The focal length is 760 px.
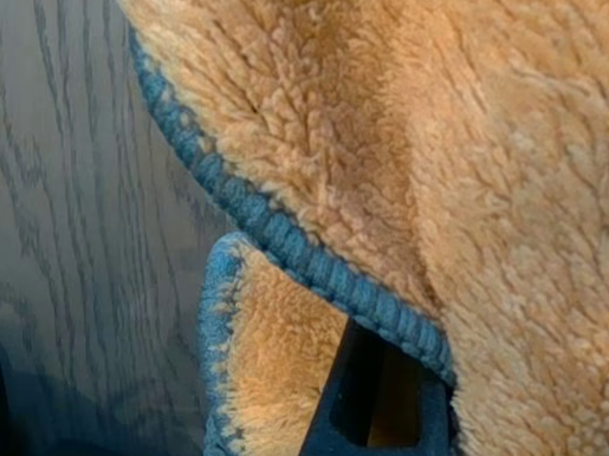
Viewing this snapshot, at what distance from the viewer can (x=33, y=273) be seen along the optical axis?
52.4 centimetres

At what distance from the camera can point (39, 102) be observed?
471 mm

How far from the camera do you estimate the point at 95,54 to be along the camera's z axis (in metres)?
0.452

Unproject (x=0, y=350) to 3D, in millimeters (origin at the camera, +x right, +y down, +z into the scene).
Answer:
(-203, 83, 555)

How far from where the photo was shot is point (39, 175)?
1.615 feet

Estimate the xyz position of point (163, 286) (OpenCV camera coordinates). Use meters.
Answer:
(-0.088, 0.037, 0.511)

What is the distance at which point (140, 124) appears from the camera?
0.467m

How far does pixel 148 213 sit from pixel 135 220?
0.010m

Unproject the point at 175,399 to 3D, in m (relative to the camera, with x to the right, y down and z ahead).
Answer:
(-0.087, 0.118, 0.547)

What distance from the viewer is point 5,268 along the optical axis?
526 mm

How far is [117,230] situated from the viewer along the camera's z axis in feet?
1.636

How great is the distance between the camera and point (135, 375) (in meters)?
0.544

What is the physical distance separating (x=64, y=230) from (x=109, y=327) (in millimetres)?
72

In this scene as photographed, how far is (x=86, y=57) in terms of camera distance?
0.454 metres
